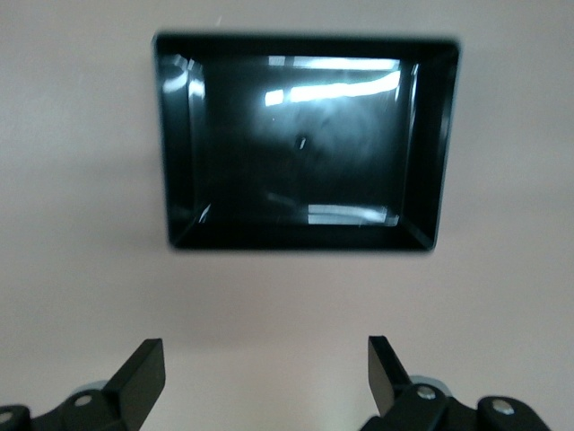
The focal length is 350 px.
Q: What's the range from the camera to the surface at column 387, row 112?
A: 46.2 cm
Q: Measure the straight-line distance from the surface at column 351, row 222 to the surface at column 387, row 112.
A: 15.8 cm
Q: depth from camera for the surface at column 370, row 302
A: 54.2 cm
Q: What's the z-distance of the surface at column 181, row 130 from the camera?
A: 44.1 cm
